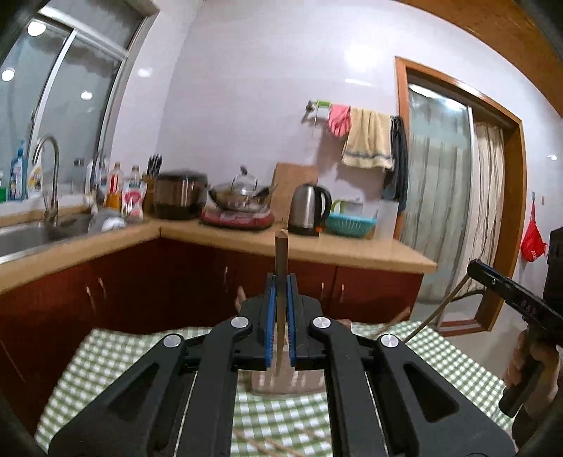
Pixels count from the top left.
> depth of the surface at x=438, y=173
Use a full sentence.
The distance from the camera to the surface at x=438, y=173 is 1.37 m.
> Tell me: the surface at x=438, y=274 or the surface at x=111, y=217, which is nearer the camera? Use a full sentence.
Between the surface at x=111, y=217 and the surface at x=438, y=274, the nearer to the camera turns out to be the surface at x=111, y=217.
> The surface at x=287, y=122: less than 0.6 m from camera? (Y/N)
N
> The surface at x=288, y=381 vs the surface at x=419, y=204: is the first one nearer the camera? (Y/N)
Y
